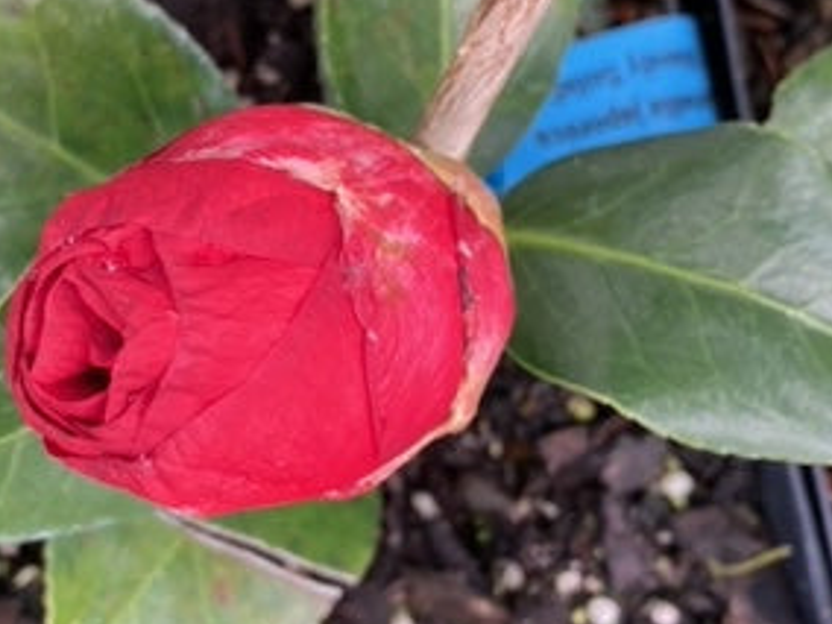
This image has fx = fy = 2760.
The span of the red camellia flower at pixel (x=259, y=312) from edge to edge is 1.4 inches.
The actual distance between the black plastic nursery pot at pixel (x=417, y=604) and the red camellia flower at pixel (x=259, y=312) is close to 4.1 inches.
